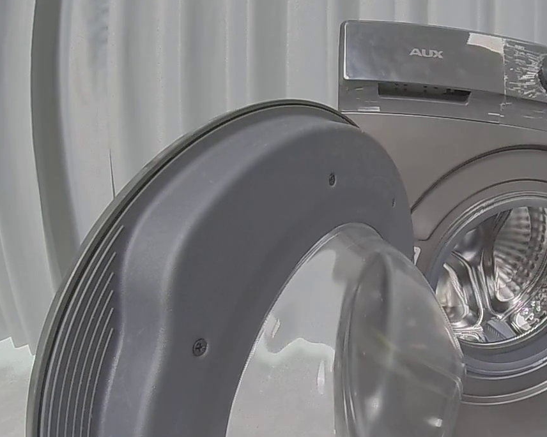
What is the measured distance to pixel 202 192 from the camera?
13.8 cm

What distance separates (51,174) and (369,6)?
110.3 cm

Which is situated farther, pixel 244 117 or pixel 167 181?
pixel 244 117

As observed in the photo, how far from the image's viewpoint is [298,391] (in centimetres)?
15.6

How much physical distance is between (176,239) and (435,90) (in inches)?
15.94

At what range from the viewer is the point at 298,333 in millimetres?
170

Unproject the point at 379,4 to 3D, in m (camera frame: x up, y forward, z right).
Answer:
(0.617, 0.843, 0.266)

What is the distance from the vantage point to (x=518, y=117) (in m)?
0.372

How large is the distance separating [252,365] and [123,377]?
65 millimetres

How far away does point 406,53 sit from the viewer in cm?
39.2

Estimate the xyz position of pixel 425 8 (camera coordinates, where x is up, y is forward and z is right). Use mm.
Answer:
(644, 851, 408)

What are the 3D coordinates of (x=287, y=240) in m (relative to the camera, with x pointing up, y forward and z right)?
(-0.011, 0.177, 0.007)

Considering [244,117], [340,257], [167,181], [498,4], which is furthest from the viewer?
[498,4]

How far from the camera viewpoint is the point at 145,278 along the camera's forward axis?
0.125 m

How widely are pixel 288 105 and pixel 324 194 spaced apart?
0.058 m

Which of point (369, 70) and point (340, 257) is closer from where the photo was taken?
point (340, 257)

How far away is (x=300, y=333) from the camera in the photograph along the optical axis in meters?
0.170

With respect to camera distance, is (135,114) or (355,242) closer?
(355,242)

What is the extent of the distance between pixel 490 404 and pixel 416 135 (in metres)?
0.505

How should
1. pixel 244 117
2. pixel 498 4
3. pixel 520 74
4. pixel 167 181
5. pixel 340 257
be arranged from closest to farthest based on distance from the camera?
pixel 167 181
pixel 244 117
pixel 340 257
pixel 520 74
pixel 498 4

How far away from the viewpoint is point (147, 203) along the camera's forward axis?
13.6 centimetres

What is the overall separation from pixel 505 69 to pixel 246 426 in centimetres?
49.5

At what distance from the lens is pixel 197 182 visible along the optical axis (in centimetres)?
14.2
